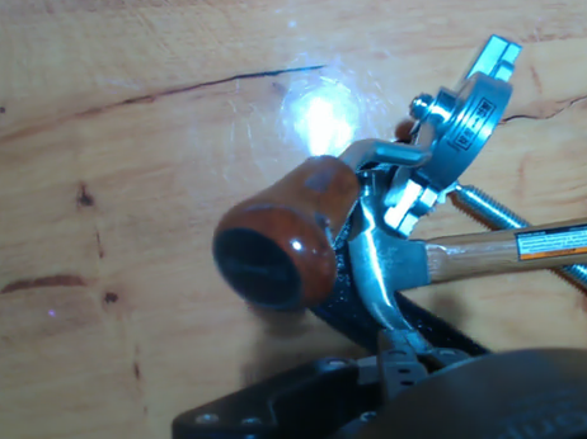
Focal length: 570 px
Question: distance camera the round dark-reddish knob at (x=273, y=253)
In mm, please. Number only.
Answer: 186

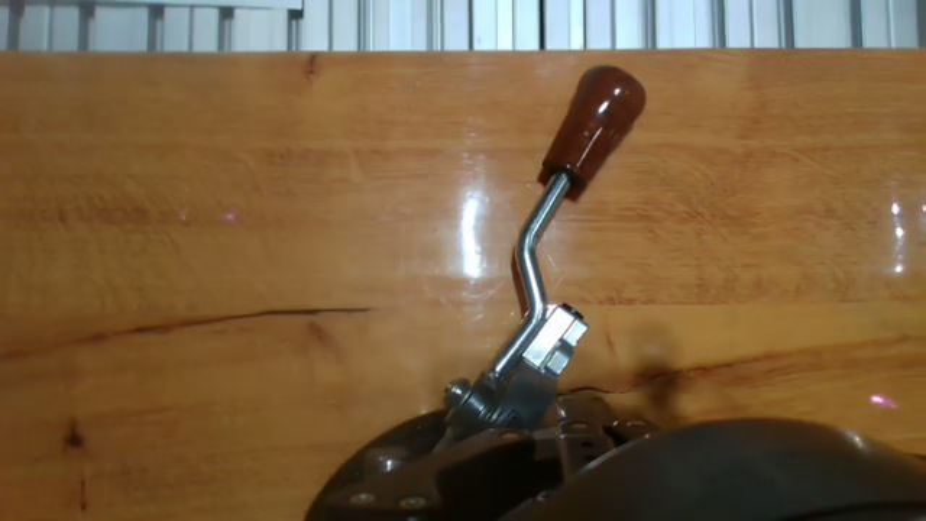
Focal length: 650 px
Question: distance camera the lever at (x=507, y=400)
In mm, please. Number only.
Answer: 323

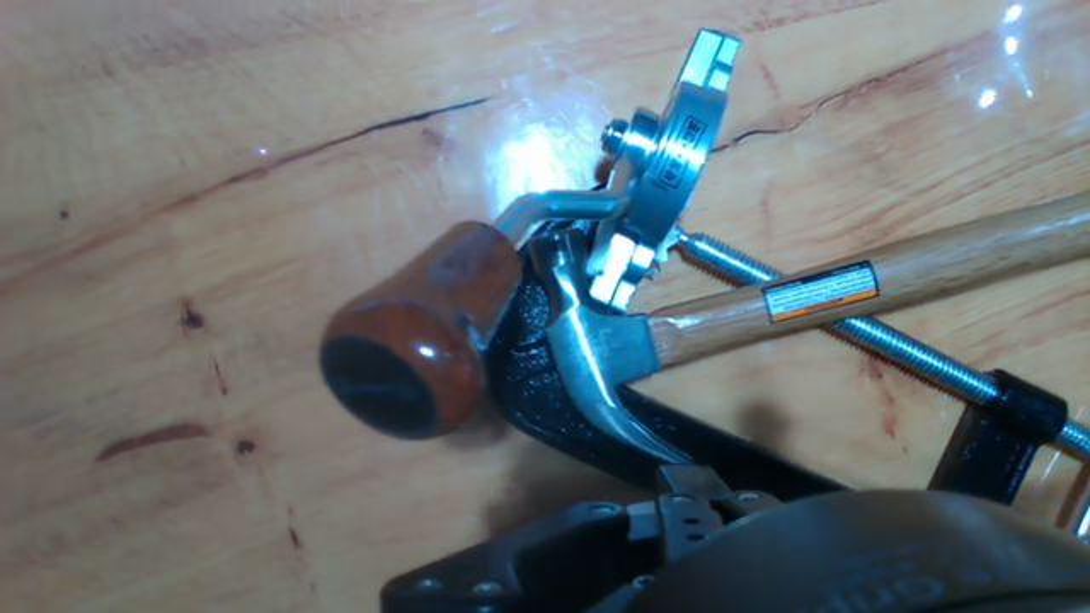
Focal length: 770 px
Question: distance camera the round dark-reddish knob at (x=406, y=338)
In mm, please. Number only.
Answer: 185

